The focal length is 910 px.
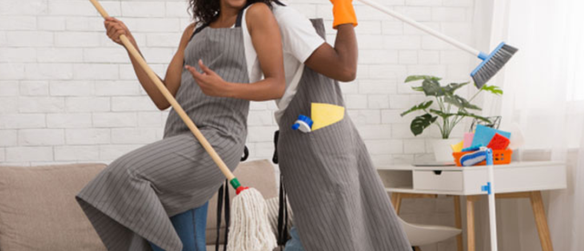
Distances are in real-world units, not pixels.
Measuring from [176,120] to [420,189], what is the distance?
5.70 feet

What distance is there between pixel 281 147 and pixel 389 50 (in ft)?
6.50

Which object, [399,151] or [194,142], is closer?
[194,142]

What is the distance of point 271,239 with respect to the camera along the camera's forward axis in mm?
2477

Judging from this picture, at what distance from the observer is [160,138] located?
4.27m

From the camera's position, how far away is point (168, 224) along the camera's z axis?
2449 mm

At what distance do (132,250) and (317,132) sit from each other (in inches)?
26.1

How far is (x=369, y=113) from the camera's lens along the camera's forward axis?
4.66 m

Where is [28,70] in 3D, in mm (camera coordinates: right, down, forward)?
(-1190, -251, 4081)

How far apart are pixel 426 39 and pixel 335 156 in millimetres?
2167

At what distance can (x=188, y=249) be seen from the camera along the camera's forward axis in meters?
2.56

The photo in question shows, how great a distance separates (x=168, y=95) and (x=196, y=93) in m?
0.08

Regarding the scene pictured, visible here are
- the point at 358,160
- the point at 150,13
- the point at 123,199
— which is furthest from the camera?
the point at 150,13

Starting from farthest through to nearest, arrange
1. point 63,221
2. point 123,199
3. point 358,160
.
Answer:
point 63,221 > point 358,160 > point 123,199

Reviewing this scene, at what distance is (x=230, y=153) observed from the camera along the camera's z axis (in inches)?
101

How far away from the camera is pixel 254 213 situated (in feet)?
8.11

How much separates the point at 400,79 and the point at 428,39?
0.88 feet

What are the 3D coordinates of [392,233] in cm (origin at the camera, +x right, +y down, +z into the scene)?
(32, 34, 287)

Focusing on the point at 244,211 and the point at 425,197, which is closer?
the point at 244,211

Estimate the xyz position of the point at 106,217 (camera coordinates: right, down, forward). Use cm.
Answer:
(-52, 26, 252)

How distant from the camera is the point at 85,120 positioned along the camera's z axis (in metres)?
4.16

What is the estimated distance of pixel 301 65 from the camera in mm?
2787

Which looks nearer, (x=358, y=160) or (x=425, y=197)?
(x=358, y=160)
